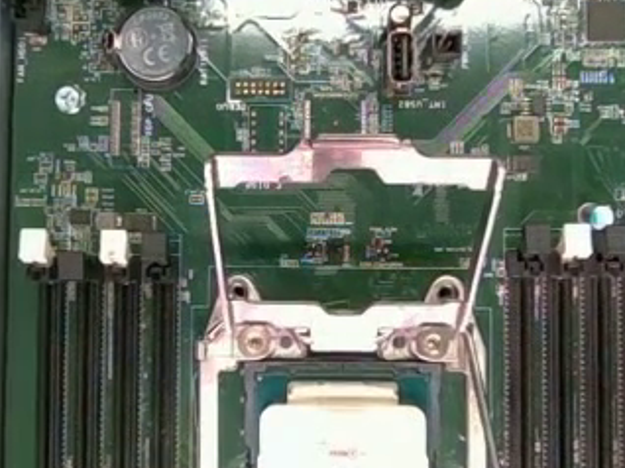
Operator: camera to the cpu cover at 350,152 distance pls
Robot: 15.4 centimetres
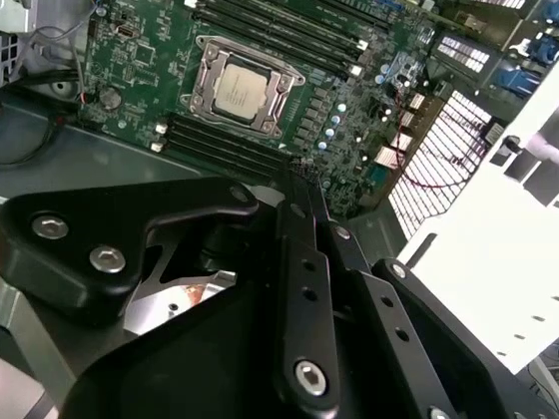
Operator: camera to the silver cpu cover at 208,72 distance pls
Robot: 35.4 centimetres
